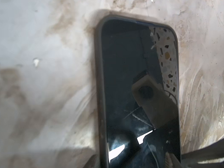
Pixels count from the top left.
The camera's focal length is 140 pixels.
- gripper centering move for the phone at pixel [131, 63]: left 0.000 m, up 0.052 m
